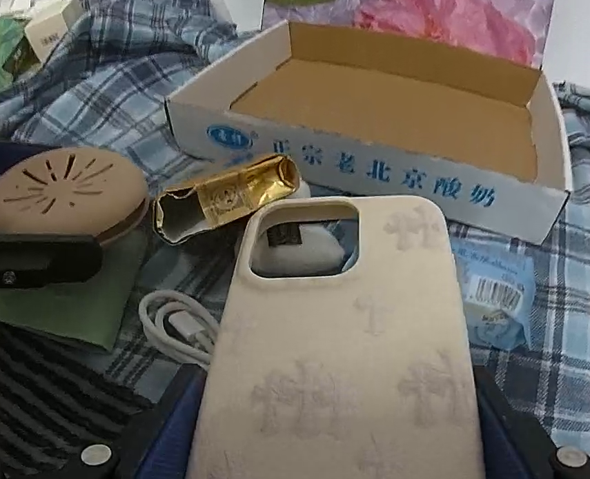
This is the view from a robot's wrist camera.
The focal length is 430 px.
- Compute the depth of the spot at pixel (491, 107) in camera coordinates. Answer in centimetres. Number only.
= 31.8
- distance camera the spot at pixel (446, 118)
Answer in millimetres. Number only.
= 304
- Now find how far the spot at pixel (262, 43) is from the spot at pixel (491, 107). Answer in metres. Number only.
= 0.201
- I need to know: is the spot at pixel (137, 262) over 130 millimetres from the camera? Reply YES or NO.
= YES
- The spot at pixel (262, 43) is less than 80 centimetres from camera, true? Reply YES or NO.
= YES
